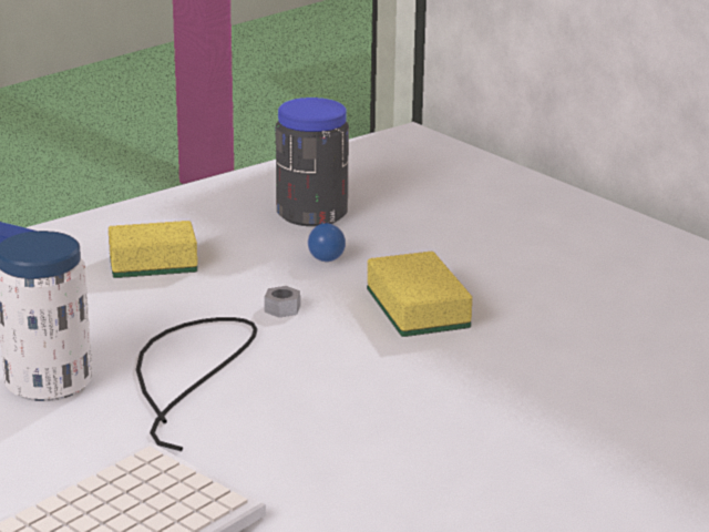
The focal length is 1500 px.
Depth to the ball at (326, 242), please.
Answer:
5.0 feet
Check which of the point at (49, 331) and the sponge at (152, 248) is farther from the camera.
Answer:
the sponge at (152, 248)
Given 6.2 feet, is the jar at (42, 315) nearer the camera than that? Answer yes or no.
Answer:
yes
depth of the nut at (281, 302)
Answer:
4.7 feet
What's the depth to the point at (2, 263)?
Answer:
4.1 feet
